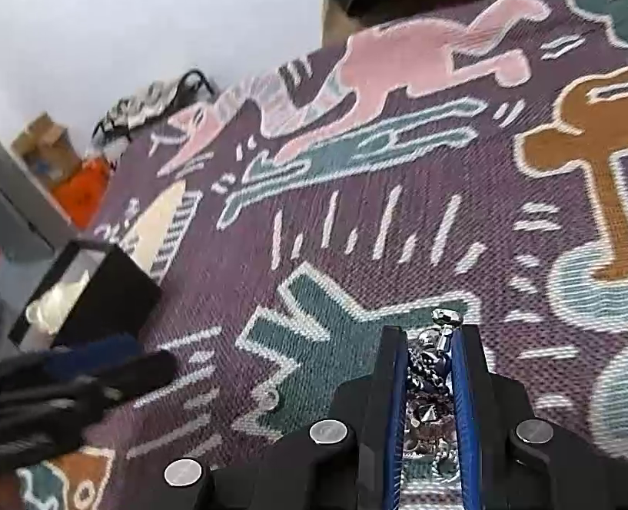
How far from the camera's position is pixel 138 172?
580 millimetres

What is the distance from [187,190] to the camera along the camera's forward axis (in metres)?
0.480

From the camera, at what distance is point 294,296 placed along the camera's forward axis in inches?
11.71

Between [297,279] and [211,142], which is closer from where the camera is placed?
[297,279]

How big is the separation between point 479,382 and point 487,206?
197 mm

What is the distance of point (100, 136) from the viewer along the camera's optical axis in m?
2.010

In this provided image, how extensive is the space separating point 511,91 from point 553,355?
227 mm

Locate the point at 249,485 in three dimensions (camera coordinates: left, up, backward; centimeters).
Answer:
(1.2, -3.8, -7.2)

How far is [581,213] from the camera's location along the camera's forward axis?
0.226 metres

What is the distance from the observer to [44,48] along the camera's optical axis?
1.952 metres

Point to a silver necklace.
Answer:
(433, 369)

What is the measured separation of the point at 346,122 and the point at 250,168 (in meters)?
0.101

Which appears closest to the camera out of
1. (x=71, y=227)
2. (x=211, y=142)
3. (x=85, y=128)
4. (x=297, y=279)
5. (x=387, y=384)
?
(x=387, y=384)

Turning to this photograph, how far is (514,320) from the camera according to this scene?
0.209 metres

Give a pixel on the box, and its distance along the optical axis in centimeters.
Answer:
(108, 299), 33.7 centimeters

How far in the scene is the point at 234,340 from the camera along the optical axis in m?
0.299

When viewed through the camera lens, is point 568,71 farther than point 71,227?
No

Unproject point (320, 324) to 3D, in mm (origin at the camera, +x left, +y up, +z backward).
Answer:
(-3, -40, -270)

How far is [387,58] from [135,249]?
12.18 inches
